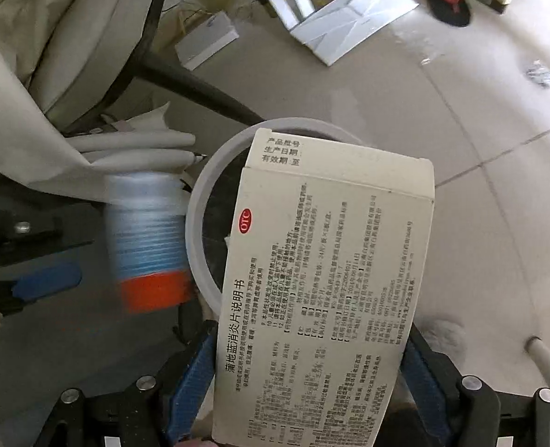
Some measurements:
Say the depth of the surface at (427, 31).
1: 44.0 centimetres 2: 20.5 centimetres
1: 44.0 centimetres
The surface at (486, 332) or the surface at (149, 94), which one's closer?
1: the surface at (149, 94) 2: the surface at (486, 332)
2: the surface at (486, 332)
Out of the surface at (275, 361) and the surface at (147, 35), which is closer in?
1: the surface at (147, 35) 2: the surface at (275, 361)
2: the surface at (275, 361)
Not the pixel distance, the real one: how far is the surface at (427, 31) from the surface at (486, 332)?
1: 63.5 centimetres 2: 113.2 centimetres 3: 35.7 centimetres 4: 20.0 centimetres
1: 63.5 centimetres
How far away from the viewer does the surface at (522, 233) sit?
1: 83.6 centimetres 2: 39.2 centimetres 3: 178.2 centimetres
2: 39.2 centimetres
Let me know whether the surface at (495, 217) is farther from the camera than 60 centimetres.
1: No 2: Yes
1: No
